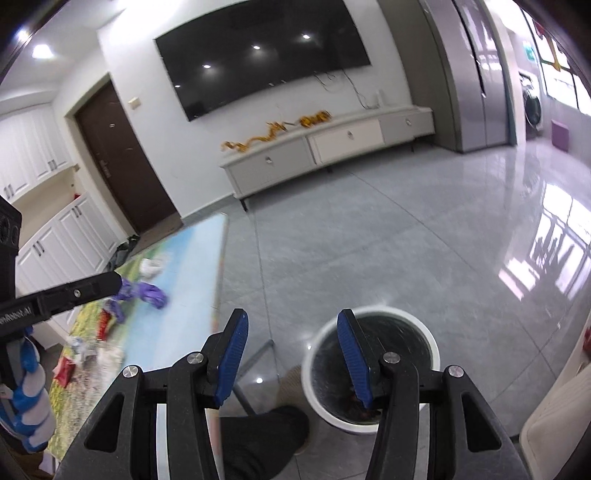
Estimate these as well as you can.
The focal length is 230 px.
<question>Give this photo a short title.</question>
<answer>Gripper in a bright, tiled living space</answer>
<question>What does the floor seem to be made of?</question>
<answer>The floor seems to be made of glossy grey tiles.</answer>
<question>I want the one farther from the camera, the tabletop seen at column 192, row 266 or the spot at column 341, row 308.</question>
<answer>the spot at column 341, row 308</answer>
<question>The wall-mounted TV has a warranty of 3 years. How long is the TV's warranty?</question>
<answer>The TV's warranty is 3 years.</answer>
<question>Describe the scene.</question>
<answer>A two-jawed gripper with blue pads reaches into a bright room with a shiny grey floor. A bin with a black liner stands near a table with small items on it. Further back are a wall-mounted TV above a long low cabinet, a dark door, white cupboards and a large fridge.</answer>
